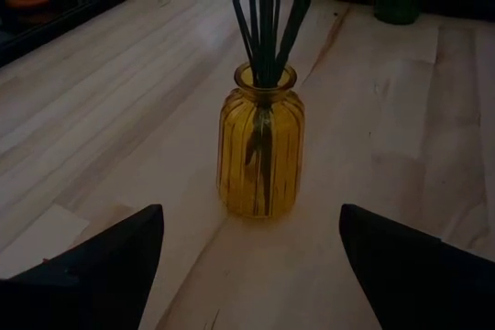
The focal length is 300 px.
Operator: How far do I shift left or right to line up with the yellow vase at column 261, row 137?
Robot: It comes to 12 millimetres right.
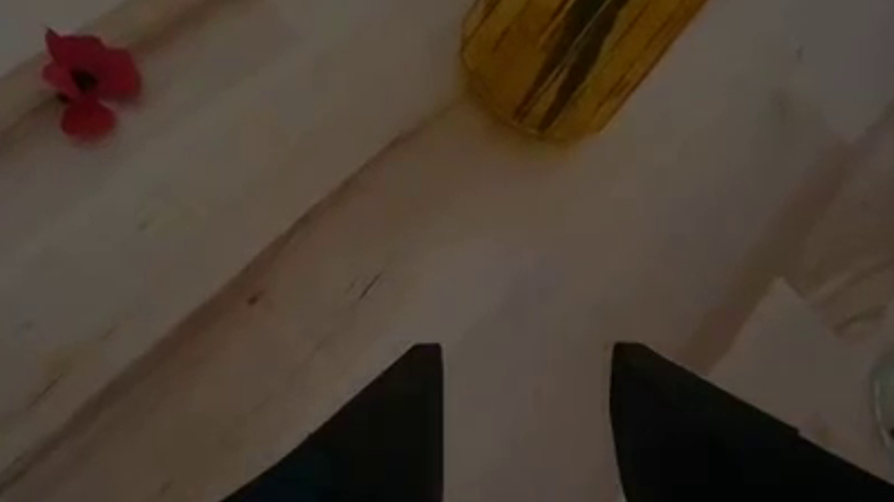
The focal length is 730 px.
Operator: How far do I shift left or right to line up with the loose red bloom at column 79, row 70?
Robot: It comes to 130 millimetres left.
